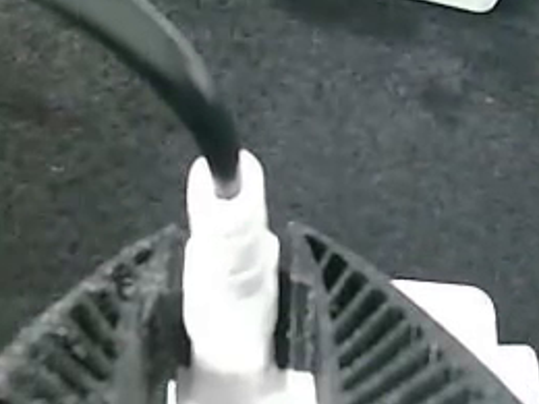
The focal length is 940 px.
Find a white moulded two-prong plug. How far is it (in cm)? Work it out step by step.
Pixel: (229, 340)
Edge pixels: (185, 290), (278, 290)
Size in the image = 278 − 185 = 93 px
Physical size ≈ 1.2 cm
Distance from the camera = focal length × physical size / size in the image = 940 × 1.2 / 93 = 12.1 cm
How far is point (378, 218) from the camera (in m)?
0.168
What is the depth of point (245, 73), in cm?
17.8
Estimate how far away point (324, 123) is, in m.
0.175
